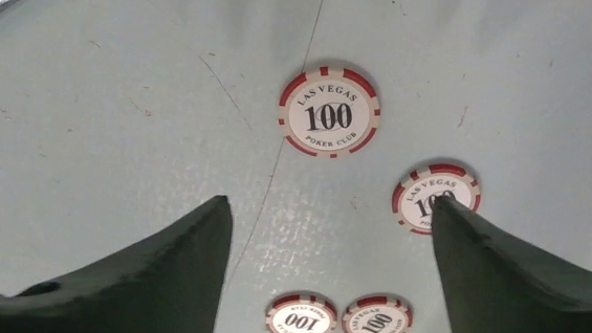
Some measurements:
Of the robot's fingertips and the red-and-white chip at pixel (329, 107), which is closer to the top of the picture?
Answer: the red-and-white chip at pixel (329, 107)
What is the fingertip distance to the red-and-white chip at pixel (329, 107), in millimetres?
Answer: 45
